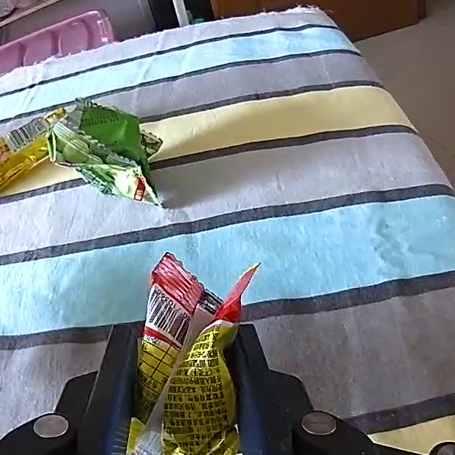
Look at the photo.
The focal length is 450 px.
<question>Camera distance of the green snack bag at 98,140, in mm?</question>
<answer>Around 206 mm</answer>
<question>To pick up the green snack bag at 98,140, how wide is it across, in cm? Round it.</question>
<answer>Around 5 cm</answer>
